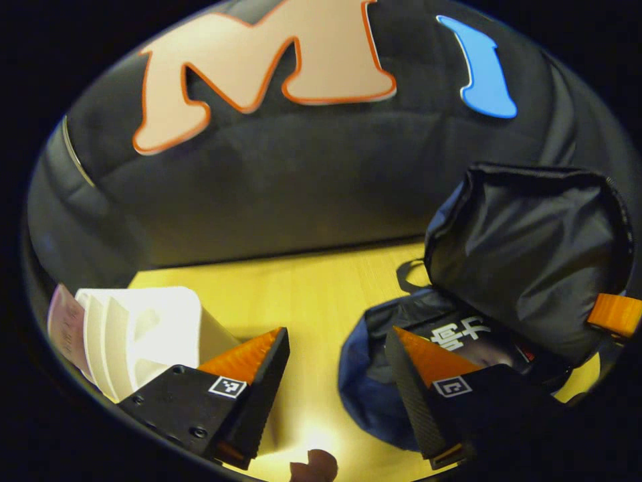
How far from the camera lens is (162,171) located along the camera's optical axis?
0.797 feet

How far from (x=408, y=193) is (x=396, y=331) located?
0.885 feet

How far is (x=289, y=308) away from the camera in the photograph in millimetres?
376

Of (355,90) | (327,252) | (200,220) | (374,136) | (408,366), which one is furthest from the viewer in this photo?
(327,252)

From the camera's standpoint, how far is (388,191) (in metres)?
0.319

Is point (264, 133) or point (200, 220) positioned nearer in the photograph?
point (264, 133)

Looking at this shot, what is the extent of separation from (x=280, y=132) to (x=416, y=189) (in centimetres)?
23.3

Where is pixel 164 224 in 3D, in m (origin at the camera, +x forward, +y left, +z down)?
(0.332, 0.303, -0.037)

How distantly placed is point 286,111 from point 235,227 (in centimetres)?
23.7

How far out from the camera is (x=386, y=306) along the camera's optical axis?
1.027ft

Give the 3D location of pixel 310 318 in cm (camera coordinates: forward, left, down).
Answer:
(35.6, 2.0, 15.5)

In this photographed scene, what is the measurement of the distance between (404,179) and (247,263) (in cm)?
39.2

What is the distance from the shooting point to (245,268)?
1.544 ft

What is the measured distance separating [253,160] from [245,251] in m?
0.228

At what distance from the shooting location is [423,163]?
276 millimetres

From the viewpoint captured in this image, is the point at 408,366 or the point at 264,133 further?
the point at 264,133

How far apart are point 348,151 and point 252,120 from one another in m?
0.130

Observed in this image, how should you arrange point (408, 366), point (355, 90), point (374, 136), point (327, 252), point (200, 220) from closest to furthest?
point (408, 366) → point (355, 90) → point (374, 136) → point (200, 220) → point (327, 252)

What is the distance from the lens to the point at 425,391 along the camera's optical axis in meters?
0.058

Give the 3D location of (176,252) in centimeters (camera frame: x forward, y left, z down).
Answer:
(40.6, 33.0, 2.6)

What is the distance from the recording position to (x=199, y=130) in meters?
0.200

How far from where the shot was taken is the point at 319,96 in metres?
0.191

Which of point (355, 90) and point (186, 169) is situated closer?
point (355, 90)
